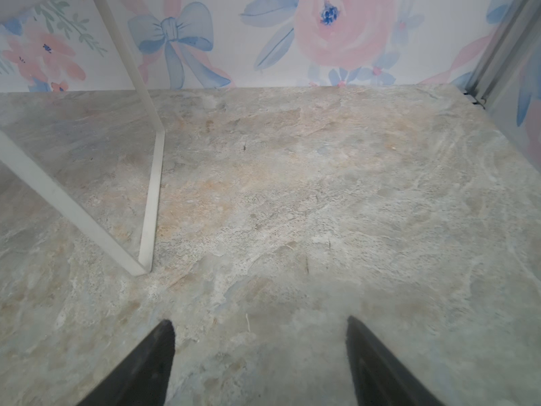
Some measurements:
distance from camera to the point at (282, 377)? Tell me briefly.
I'd estimate 14.1 centimetres.
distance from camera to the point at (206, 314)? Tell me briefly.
I'd estimate 16.5 centimetres.
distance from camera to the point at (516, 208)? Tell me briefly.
I'd estimate 21.6 centimetres.
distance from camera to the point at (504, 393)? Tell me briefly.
I'd estimate 13.6 centimetres.
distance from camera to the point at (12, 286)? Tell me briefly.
I'd estimate 18.1 centimetres.
